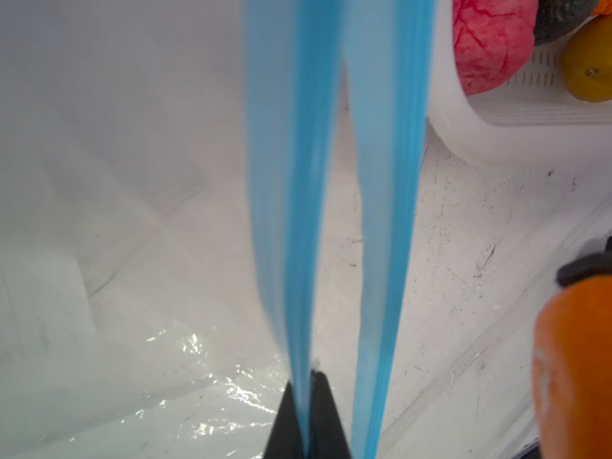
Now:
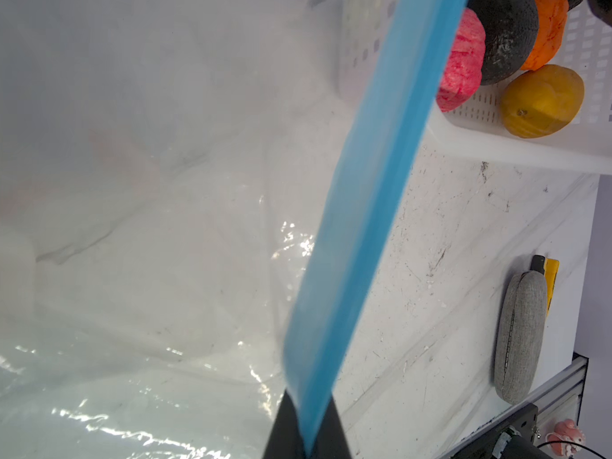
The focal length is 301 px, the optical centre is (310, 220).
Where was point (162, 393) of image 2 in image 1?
[187, 429]
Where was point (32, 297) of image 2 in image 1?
[44, 350]
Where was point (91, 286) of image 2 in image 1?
[102, 333]
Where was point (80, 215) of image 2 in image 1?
[80, 263]
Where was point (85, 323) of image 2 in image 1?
[101, 369]
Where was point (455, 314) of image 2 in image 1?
[511, 315]
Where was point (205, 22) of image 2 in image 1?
[187, 31]
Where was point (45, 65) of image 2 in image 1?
[21, 112]
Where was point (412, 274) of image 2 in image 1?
[455, 277]
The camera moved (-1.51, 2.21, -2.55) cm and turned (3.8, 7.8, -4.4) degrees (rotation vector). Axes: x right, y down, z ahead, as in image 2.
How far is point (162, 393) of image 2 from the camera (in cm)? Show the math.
In image 1: (187, 429)
Lens distortion: small, but non-square pixels can throw off triangulation
Depth ≈ 18.8 cm
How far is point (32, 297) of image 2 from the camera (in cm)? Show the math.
In image 1: (44, 350)
Lens distortion: small, but non-square pixels can throw off triangulation
Depth ≈ 15.0 cm
